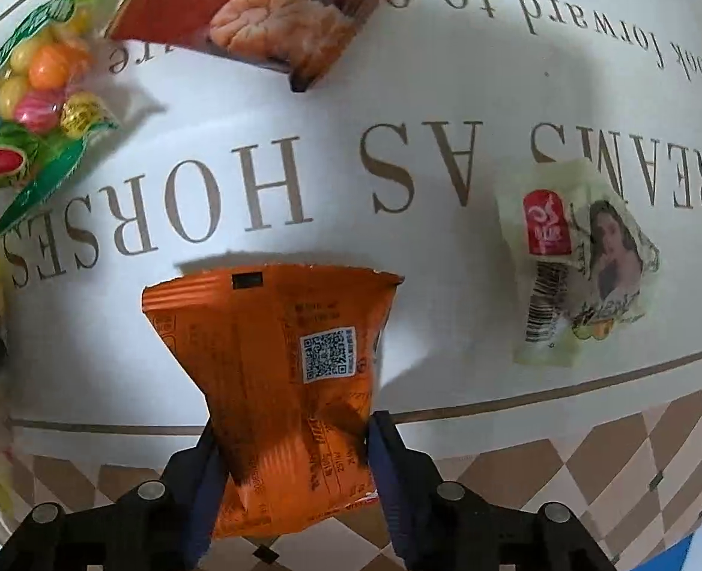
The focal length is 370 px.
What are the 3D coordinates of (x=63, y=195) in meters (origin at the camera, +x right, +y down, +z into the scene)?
(-0.121, -0.043, 0.121)

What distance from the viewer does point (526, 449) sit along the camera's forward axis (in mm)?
154

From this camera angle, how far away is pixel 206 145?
4.78 inches

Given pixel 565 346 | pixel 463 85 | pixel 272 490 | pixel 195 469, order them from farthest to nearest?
pixel 565 346 > pixel 463 85 > pixel 272 490 > pixel 195 469

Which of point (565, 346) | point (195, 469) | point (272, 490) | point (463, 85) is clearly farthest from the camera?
point (565, 346)

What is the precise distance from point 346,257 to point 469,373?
6.8 cm

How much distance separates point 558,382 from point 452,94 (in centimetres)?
12.6

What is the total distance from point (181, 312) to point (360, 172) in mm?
76

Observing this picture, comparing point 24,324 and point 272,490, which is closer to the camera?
point 272,490

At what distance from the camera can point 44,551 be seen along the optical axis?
37mm

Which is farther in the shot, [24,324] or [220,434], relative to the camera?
[24,324]

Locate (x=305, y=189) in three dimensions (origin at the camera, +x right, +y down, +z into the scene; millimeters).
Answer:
(-15, -34, 126)

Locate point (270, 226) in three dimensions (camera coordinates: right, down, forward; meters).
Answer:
(-0.028, -0.021, 0.129)

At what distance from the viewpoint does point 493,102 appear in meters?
0.119

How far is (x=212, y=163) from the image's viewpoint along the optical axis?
0.123 m

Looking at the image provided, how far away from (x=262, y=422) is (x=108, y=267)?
0.096 m

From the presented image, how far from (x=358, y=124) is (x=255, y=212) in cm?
4.8

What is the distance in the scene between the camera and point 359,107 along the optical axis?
0.120m

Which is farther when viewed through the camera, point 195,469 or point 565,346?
point 565,346

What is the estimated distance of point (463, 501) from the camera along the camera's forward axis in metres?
0.066

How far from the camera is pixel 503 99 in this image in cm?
11.9

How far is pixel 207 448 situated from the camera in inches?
3.34

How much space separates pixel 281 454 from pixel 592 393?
5.82 inches
